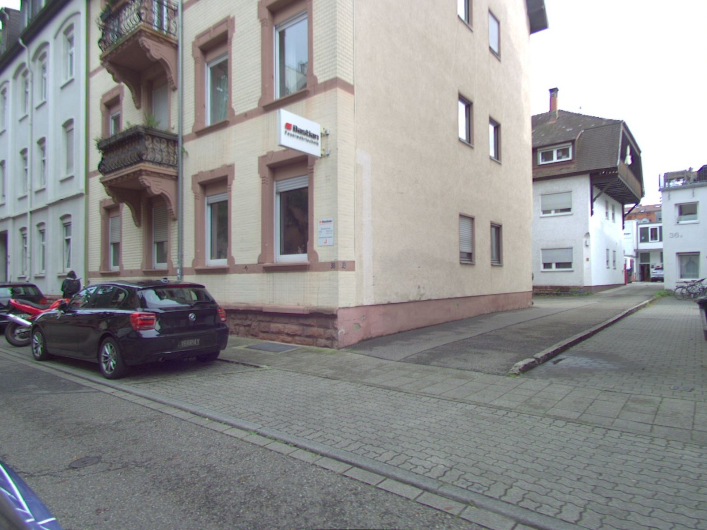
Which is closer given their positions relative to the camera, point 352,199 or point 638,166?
point 352,199

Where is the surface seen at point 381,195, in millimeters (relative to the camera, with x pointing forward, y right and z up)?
(9174, 589, 1402)

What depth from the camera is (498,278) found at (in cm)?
1412

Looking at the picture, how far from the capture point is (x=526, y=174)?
54.7 ft

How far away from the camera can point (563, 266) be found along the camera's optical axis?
92.1 feet

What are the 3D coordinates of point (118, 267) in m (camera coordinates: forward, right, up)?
(14.36, -7.59, -0.09)

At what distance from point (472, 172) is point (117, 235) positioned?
1128 centimetres

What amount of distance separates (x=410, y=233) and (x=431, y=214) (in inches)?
43.3

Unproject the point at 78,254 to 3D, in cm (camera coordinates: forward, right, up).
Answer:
(1540, -949, 36)

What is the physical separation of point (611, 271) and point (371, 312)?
2912 centimetres

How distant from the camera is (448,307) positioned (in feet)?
37.3

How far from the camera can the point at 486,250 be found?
13.5 metres

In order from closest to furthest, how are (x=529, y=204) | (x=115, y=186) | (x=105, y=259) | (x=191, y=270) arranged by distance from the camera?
(x=191, y=270)
(x=115, y=186)
(x=105, y=259)
(x=529, y=204)

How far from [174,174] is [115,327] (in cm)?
643

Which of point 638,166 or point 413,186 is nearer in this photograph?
point 413,186

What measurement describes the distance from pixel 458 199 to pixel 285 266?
5.54 metres

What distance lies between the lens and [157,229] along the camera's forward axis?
12.7 metres

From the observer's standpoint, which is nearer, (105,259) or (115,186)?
(115,186)

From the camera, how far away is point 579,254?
27.0 metres

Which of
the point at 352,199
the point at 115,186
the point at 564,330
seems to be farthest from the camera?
the point at 115,186

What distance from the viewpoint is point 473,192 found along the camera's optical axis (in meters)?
12.8

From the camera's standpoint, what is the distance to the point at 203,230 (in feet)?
36.4

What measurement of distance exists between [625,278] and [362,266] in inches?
1360
